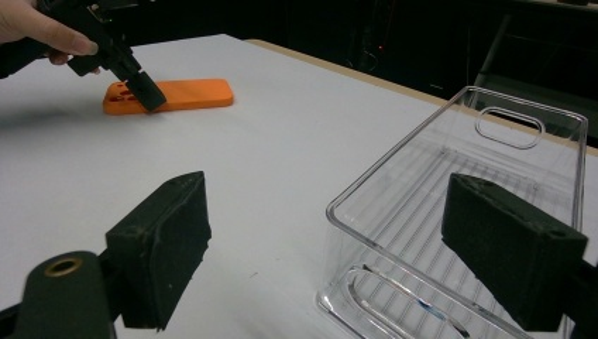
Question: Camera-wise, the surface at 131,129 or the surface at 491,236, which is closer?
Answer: I'd say the surface at 491,236.

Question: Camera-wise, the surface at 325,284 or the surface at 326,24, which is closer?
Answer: I'd say the surface at 325,284.

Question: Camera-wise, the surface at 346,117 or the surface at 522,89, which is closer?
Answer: I'd say the surface at 346,117.

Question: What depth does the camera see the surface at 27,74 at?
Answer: That's 434 mm.

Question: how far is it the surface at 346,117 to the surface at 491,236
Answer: Roughly 327 mm in a straight line.

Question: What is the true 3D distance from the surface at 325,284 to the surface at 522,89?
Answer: Best guess: 1731 mm.

